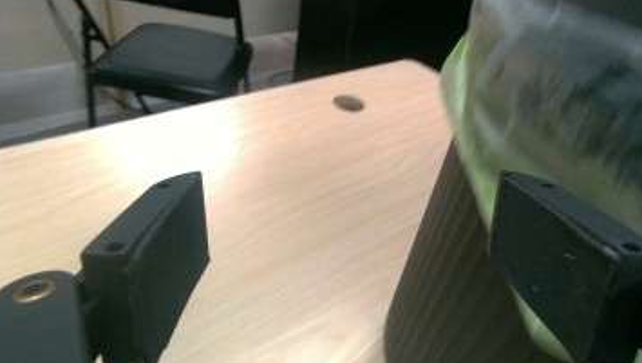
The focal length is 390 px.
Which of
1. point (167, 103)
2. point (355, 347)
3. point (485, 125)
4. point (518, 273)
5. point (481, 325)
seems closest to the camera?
point (518, 273)

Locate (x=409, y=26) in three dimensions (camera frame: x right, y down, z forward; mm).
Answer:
(345, -609, 1522)

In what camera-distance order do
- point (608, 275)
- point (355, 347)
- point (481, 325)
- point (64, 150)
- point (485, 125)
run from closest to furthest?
point (608, 275) < point (485, 125) < point (481, 325) < point (355, 347) < point (64, 150)

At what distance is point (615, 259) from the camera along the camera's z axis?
0.063 metres

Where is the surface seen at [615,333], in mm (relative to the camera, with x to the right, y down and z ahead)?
(50, 26, 68)

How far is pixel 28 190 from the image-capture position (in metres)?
0.365

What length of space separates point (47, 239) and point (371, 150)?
363mm

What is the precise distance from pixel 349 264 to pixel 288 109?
27.4 cm

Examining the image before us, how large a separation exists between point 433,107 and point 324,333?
17.56 inches

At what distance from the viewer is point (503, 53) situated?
0.130 m

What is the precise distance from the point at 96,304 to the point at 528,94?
0.125 m

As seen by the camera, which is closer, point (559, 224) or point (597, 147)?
point (559, 224)

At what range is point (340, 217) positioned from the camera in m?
0.411

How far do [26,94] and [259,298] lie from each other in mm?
1766

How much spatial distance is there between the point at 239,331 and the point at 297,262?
0.082 meters

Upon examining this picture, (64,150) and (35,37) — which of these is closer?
(64,150)

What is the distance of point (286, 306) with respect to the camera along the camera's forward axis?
322 mm

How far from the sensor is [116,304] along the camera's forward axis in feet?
0.206

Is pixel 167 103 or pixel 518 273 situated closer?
pixel 518 273

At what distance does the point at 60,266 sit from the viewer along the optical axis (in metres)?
0.311

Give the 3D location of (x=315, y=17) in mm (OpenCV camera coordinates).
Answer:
(-23, -659, 1547)

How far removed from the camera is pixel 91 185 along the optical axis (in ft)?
1.261

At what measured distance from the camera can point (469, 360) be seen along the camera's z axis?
18.9cm
